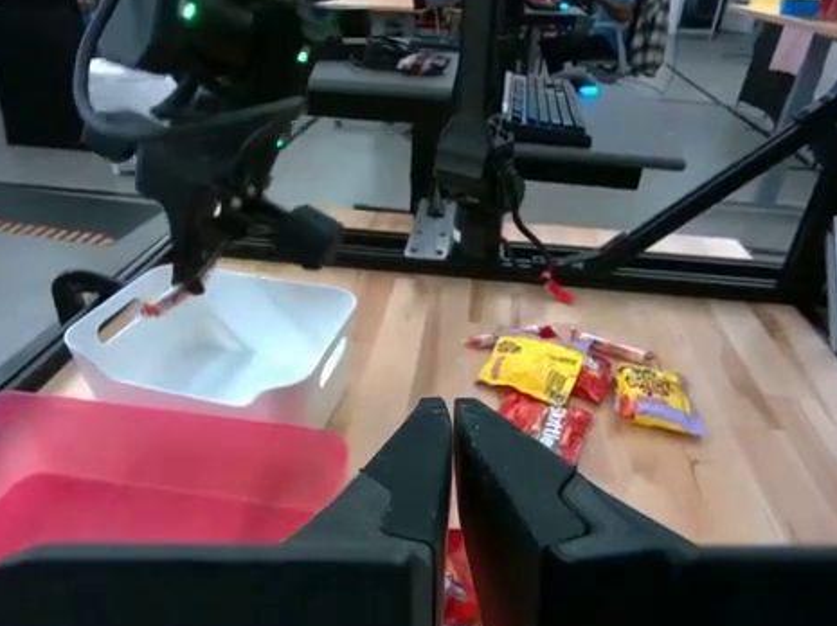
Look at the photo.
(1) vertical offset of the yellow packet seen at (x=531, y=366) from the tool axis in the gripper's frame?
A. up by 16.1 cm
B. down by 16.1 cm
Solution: B
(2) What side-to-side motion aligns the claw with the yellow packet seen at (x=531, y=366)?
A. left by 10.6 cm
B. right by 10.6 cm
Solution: B
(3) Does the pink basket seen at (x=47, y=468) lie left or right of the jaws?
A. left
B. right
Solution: A
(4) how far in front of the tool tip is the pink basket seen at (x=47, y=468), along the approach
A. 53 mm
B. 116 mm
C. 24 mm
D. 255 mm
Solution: D
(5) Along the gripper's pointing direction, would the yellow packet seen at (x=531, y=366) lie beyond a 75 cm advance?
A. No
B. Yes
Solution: A
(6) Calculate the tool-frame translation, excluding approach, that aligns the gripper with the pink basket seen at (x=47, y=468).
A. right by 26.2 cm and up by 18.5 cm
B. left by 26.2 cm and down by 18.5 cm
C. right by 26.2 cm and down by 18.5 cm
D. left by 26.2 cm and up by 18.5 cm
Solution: B
